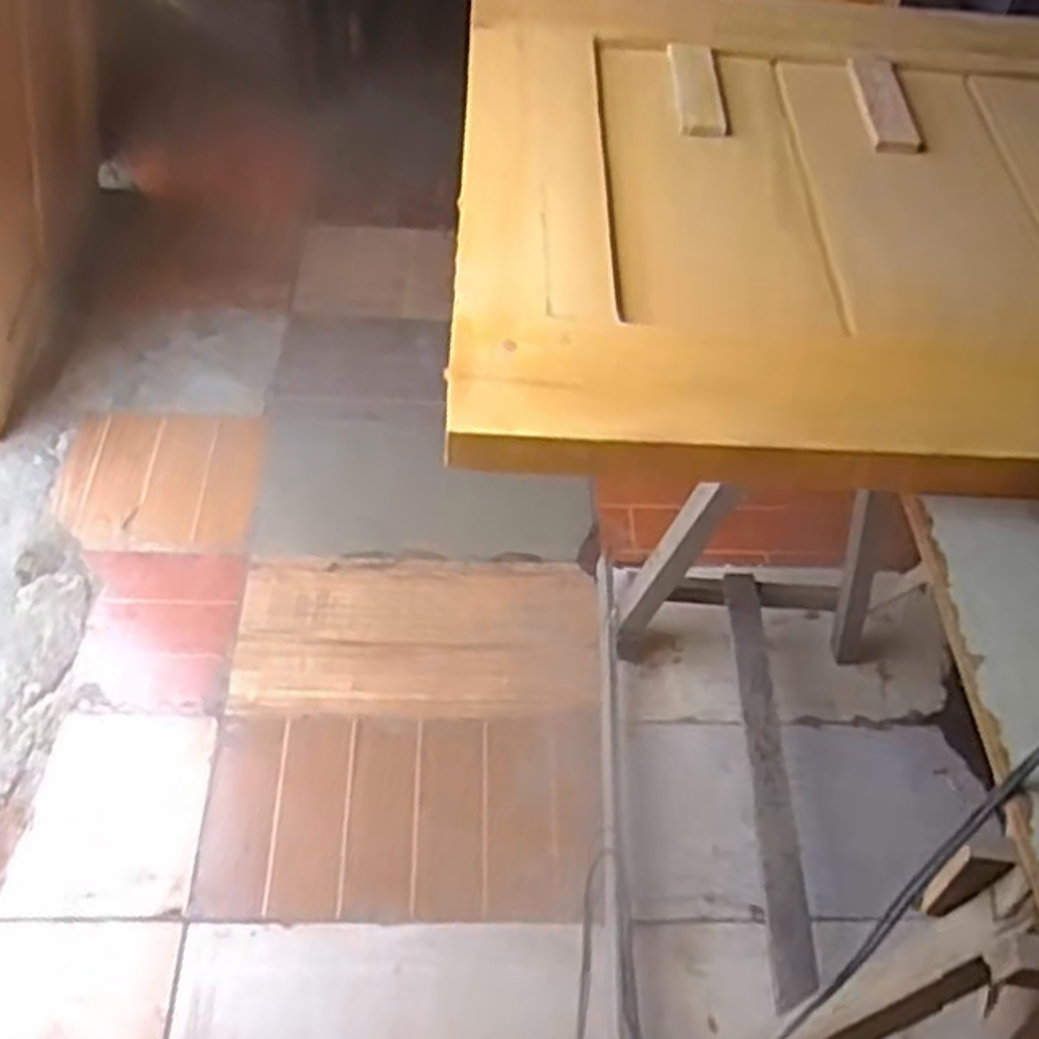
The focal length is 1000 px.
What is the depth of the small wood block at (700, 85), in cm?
100.6
